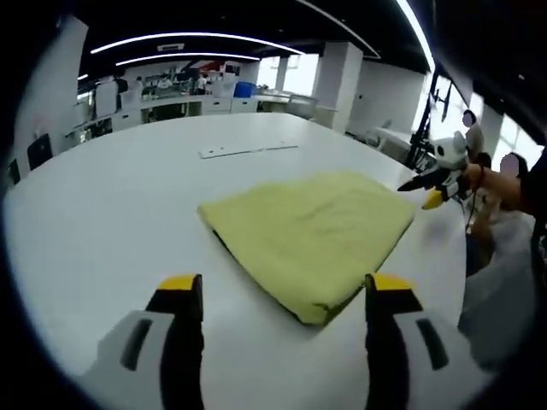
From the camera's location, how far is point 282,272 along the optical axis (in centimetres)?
18.0

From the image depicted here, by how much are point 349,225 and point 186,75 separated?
6430 mm

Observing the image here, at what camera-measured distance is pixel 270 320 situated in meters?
0.138

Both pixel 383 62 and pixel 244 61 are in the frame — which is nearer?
pixel 383 62

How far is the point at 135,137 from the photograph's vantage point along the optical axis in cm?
49.9

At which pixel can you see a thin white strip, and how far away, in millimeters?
[248, 150], 461 millimeters

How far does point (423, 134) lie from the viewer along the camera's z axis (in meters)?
0.710

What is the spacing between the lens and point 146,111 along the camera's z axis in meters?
1.722

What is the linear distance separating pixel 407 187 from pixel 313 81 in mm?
5824

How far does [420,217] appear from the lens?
32.5cm

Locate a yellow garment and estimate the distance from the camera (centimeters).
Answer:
(315, 231), 24.4 centimeters

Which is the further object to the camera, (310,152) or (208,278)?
(310,152)

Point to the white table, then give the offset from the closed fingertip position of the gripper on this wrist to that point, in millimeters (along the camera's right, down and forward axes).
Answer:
[128, 196], offset (-269, -58, 110)

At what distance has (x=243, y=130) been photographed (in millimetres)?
638

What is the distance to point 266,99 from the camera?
101.73 inches

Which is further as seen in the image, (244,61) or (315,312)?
(244,61)

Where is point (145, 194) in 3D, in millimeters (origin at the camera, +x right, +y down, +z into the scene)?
(-238, -12, 250)

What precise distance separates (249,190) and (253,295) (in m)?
0.185

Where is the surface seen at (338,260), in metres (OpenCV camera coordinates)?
(0.069, 0.073, 0.205)

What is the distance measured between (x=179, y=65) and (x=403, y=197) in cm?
739.6
